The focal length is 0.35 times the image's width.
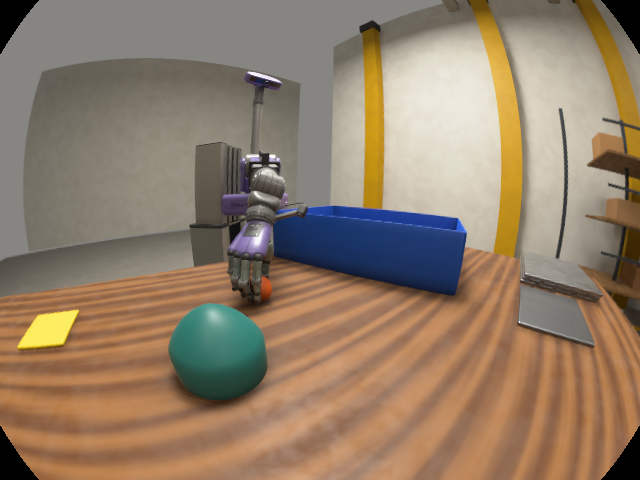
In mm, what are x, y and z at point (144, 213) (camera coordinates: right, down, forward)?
(-5113, -772, 5059)

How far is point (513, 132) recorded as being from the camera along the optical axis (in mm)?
2176

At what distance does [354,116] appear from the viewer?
482.5 centimetres

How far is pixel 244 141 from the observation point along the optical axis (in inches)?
262.76

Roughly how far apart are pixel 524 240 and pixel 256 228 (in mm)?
3951

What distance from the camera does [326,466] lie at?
0.390ft

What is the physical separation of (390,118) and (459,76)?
69.98 inches

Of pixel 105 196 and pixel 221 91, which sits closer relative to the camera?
pixel 105 196

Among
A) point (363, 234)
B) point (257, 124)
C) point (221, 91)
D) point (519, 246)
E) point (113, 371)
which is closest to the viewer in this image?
point (113, 371)

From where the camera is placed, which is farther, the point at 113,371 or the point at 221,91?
the point at 221,91

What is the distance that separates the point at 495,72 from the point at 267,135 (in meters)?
7.003

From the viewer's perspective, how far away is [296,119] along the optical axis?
7.737m

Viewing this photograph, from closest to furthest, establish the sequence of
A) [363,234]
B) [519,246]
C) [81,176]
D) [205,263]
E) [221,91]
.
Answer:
[363,234]
[205,263]
[519,246]
[81,176]
[221,91]

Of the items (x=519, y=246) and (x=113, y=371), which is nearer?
(x=113, y=371)

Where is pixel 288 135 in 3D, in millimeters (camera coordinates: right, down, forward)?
(-1182, -3921, 7683)

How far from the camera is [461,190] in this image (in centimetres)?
327.2

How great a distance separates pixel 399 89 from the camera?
3769 millimetres

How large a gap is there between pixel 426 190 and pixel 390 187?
829mm

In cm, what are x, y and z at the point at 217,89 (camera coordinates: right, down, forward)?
(-334.3, -490.9, 557.6)

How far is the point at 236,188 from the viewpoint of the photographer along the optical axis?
3.410 feet

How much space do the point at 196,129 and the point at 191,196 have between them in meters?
2.115

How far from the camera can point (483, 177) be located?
9.570 ft

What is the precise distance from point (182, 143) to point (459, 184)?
7.163 meters
